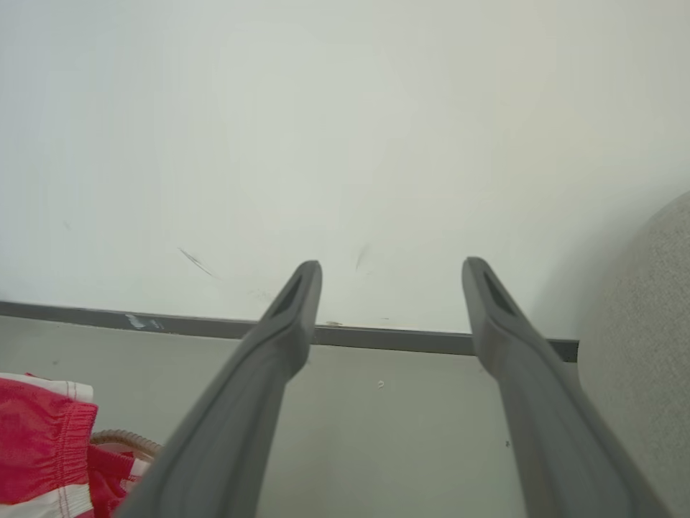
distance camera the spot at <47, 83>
39.2 centimetres.
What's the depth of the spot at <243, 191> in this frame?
42.2 centimetres.
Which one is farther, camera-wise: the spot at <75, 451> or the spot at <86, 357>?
The spot at <86, 357>.
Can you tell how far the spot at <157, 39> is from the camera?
33.0 centimetres.
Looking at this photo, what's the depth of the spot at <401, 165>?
35.0 centimetres.
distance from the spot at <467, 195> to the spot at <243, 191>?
25.2 centimetres.
